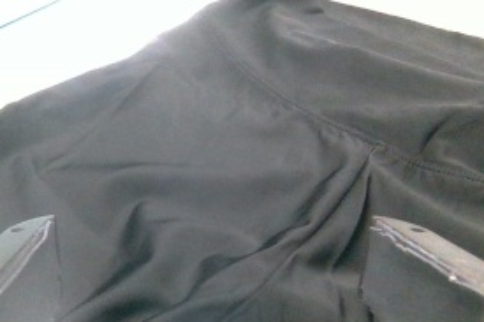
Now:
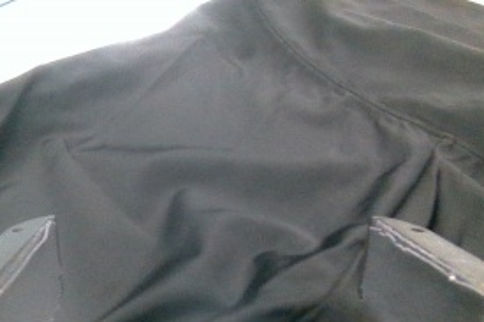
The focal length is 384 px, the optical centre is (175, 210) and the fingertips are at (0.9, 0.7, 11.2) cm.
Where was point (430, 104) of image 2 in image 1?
[366, 115]
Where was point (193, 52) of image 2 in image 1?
[153, 76]
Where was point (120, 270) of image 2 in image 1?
[82, 276]
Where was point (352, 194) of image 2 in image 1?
[294, 200]
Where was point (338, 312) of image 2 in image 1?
[266, 303]
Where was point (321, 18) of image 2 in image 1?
[271, 39]
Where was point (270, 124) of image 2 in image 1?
[222, 138]
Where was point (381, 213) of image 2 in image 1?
[317, 216]
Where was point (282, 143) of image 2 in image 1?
[233, 156]
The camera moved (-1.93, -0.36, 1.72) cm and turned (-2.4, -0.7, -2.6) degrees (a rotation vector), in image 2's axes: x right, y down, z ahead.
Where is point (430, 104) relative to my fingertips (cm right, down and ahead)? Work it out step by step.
Same point in image 1: (366, 115)
Lens distortion: small
Without the rotation = (366, 115) rotated by (2.4, 0.7, 2.6) degrees = (379, 106)
Shift in x = 379 - 430 = -51 px
Pixels from centre = 379 - 175 = 204 px
Depth = (focal length * move right - pixels from centre * move ahead) / shift = (384 * (-1.93) - 204 * 1.72) / (-51) = (-741.12 - 350.88) / (-51) = -1092 / (-51) = 21.4 cm
Right of the camera ≈ 14.4 cm
Down from the camera ≈ -6.0 cm
Offset = (right, down, depth) - fingertips = (14.4, -6.0, 21.4) - (0.9, 0.7, 11.2) = (13.5, -6.7, 10.2) cm
If I closed now, would that point be between the fingertips? no
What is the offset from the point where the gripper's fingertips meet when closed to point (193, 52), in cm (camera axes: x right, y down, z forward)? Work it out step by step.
Same point in image 1: (153, 76)
Lens distortion: small
Without the rotation = (153, 76) rotated by (2.4, 0.7, 2.6) degrees = (164, 57)
Shift in x = 164 - 193 = -29 px
Pixels from centre = 164 - 175 = -11 px
Depth = (focal length * move right - pixels from centre * move ahead) / shift = (384 * (-1.93) - (-11) * 1.72) / (-29) = (-741.12 - (-18.92)) / (-29) = -722.2 / (-29) = 24.9 cm
Right of the camera = (x - centre x) * depth / focal length = (193 - 175) * 24.9 / 384 = 1.2 cm
Down from the camera = (y - centre y) * depth / focal length = (52 - 210) * 24.9 / 384 = -10.2 cm
Offset = (right, down, depth) - fingertips = (1.2, -10.2, 24.9) - (0.9, 0.7, 11.2) = (0.3, -10.9, 13.7) cm
If I closed now, would that point be between the fingertips? no
